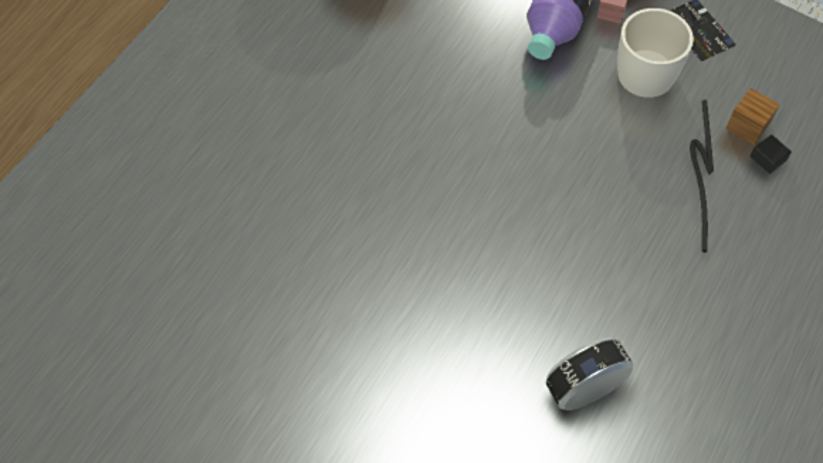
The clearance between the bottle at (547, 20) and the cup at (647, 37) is 5.3 centimeters.
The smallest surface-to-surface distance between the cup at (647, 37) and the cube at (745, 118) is 7.7 centimeters.
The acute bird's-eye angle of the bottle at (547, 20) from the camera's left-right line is 67 deg.
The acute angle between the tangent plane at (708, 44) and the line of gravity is 90 deg.
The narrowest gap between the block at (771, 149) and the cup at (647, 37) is 12.3 centimeters.
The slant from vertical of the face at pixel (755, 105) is 90 deg.
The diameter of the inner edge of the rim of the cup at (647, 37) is 7.6 centimeters.
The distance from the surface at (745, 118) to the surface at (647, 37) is 16.0 centimeters.
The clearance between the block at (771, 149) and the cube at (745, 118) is 0.7 centimeters.
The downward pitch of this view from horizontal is 61 deg.
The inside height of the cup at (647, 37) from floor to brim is 6.6 centimeters.
